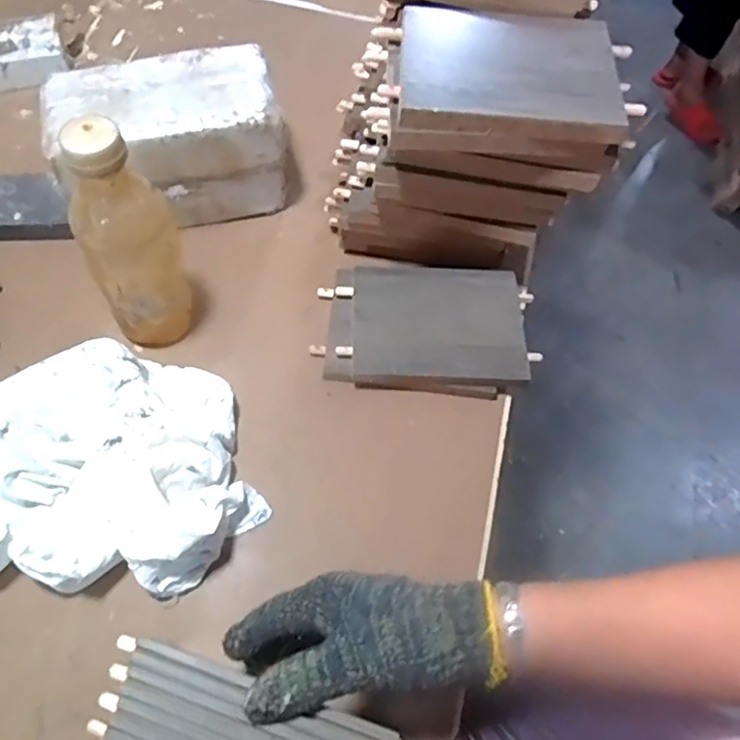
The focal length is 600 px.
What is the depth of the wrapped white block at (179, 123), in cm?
57.8
